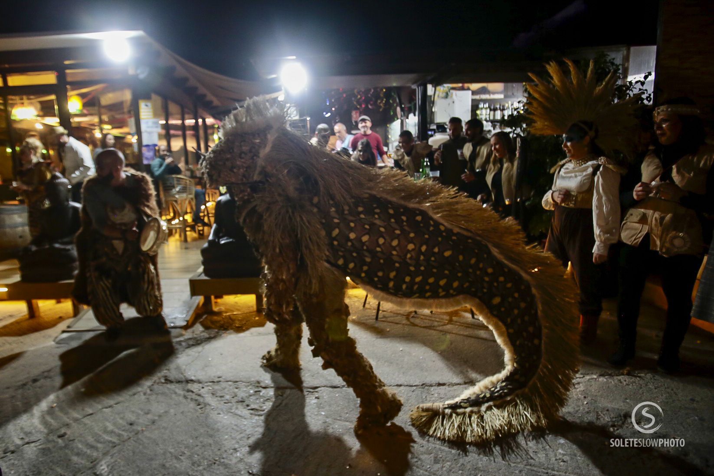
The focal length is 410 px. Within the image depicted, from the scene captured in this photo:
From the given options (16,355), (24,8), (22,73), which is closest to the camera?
(16,355)

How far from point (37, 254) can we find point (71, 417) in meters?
2.29

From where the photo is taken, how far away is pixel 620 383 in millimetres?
2666

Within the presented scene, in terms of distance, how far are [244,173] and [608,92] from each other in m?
2.45

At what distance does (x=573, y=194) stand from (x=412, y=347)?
5.43ft

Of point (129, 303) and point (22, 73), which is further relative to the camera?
point (22, 73)

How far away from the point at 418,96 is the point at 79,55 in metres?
6.17

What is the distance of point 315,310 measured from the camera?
2064mm

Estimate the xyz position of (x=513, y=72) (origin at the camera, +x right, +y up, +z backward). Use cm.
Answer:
(262, 276, -686)

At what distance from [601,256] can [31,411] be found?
12.1ft

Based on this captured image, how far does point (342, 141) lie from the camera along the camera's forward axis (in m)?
7.30

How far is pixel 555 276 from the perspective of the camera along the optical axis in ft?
6.95

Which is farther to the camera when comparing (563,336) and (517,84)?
(517,84)

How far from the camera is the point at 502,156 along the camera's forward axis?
450 centimetres

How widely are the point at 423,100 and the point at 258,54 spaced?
3145 millimetres

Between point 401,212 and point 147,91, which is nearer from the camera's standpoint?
point 401,212

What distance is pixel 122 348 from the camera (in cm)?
332

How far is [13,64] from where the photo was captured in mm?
7574

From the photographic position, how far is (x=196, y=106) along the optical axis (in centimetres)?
1231

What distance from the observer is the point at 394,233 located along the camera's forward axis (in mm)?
2008

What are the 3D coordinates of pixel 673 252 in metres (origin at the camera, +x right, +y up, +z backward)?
(1.95, -0.09, -2.53)

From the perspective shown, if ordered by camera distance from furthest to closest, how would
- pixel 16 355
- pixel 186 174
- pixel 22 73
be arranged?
pixel 186 174
pixel 22 73
pixel 16 355

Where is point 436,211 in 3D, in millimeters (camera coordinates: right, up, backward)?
(400, 134, -2074)
